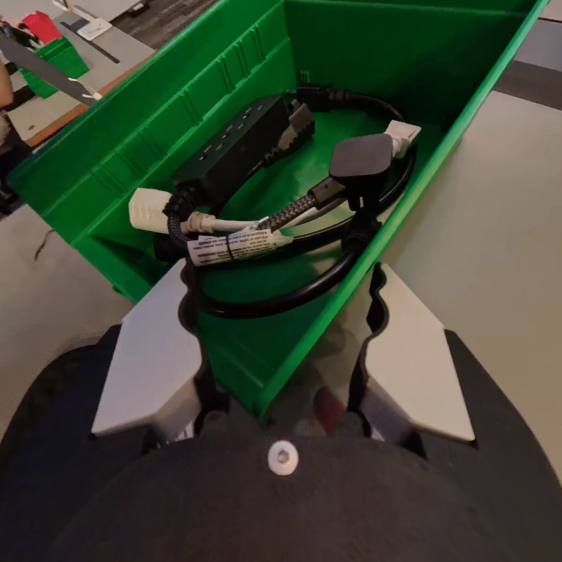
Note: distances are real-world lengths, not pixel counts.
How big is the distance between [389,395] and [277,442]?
0.032 meters

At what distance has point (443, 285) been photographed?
17.8 centimetres

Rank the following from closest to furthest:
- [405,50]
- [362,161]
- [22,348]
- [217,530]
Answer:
[217,530] → [362,161] → [405,50] → [22,348]

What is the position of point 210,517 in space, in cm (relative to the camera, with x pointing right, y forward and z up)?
(-1.2, 4.2, -3.9)

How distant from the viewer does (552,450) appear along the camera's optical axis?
131 millimetres

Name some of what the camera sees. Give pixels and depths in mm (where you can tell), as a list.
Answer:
- flat black plug [360, 156]: 145 mm
- power cords [289, 212]
- green bin [162, 138]: 202 mm
- black power strip [238, 151]: 193 mm

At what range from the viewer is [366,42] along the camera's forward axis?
21.2 cm

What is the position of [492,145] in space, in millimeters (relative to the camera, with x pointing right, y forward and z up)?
(181, 217, 115)

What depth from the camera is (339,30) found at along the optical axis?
0.709 ft

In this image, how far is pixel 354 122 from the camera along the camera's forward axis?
0.810ft

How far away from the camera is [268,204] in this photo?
9.05 inches

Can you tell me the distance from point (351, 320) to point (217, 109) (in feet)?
0.686

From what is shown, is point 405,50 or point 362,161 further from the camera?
point 405,50

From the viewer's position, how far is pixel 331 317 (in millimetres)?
101

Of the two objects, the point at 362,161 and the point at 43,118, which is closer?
the point at 362,161

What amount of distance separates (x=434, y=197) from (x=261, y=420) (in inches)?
8.49

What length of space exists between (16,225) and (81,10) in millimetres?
2284

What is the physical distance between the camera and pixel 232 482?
4.6 centimetres
